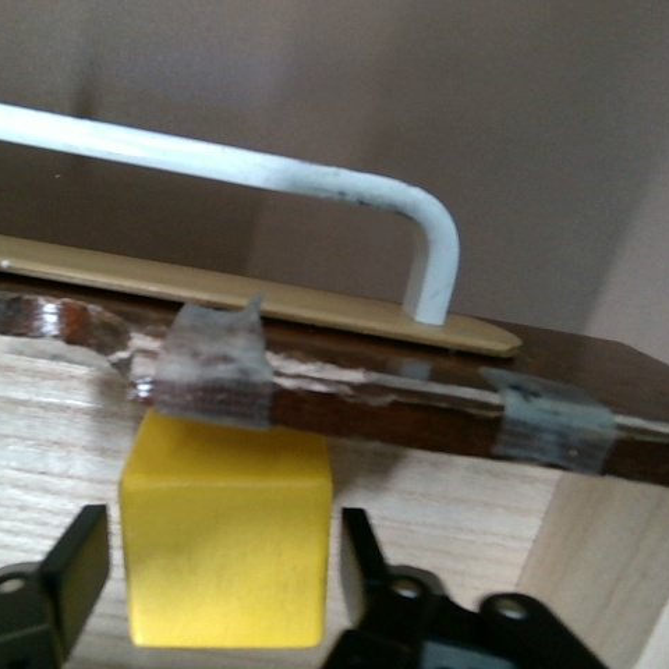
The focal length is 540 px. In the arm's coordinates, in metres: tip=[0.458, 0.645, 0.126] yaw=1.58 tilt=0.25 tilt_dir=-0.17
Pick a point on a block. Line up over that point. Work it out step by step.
Block: at (226, 545)
Where the gripper would land: (228, 532)
Offset right in the picture ≈ 0.003 m
Offset up in the picture ≈ 0.024 m (as if seen from straight overhead; perspective puts the point's pixel below the landing spot)
Picture right, in the arm's axes = (cos(yaw), sin(yaw)) = (cos(1.58), sin(1.58)) = (-0.009, 1.000)
Picture up, in the arm's axes = (-sin(yaw), cos(yaw)) = (-1.000, -0.009)
Move = offset right × picture right + offset up × picture up = 0.003 × (-0.009, 1.000) + 0.024 × (-1.000, -0.009) = (-0.024, 0.003) m
Target = tip + move = (0.458, 0.645) + (-0.024, 0.003) = (0.434, 0.648) m
Length of the move = √((-0.024)² + 0.003²) = 0.024 m
Lined up before moving (within 0.02 m)? 0.024 ≥ 0.02, so no
